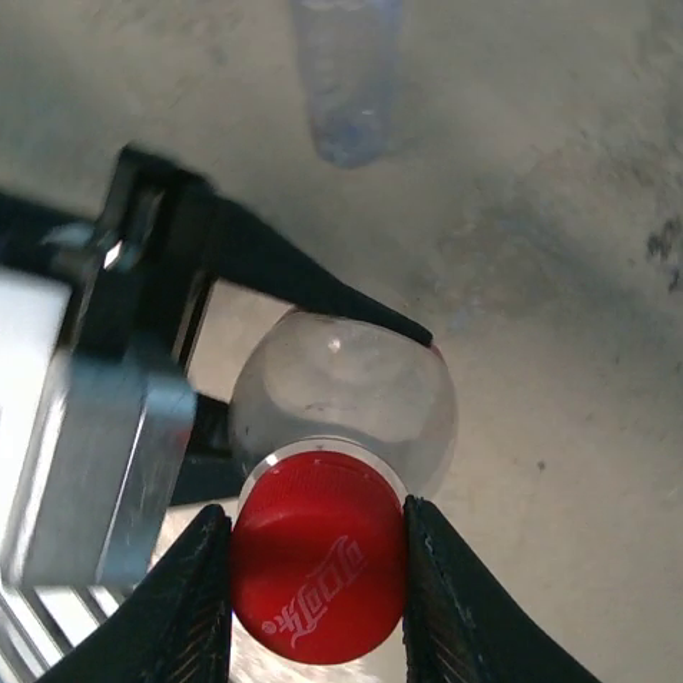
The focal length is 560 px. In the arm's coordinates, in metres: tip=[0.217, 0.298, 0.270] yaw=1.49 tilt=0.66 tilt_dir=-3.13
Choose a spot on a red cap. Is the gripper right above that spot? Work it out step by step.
Red cap: at (318, 556)
Spot straight below the gripper: (319, 531)
Error right in the picture ≈ 0.001 m
Error up in the picture ≈ -0.001 m
Picture right, in the arm's axes = (cos(yaw), sin(yaw)) = (cos(1.49), sin(1.49)) = (0.081, 0.997)
Picture up, in the arm's axes = (-sin(yaw), cos(yaw)) = (-0.997, 0.081)
Move = error right × picture right + error up × picture up = 0.001 × (0.081, 0.997) + (-0.001) × (-0.997, 0.081) = (0.001, 0.001) m
New position = tip + move = (0.217, 0.298) + (0.001, 0.001) = (0.218, 0.299) m
Distance to move = √(0.001² + 0.001²) = 0.001 m
Lined up (within 0.02 m)? 0.001 < 0.02, so yes
